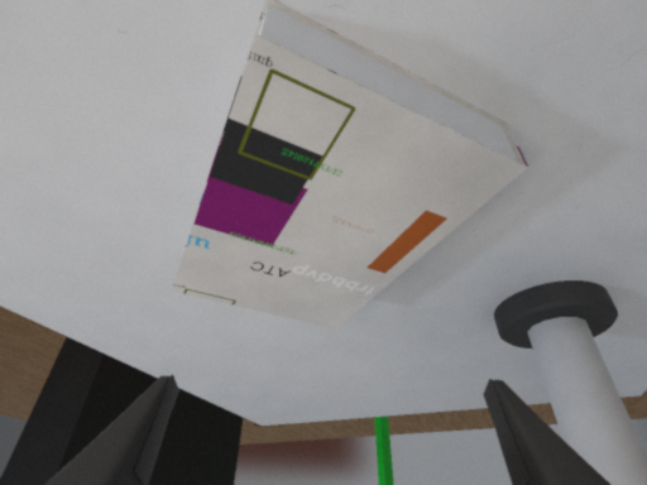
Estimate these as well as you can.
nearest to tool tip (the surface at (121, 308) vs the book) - the book
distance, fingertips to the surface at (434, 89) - 0.134 metres
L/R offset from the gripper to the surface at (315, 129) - 0.007 metres to the left
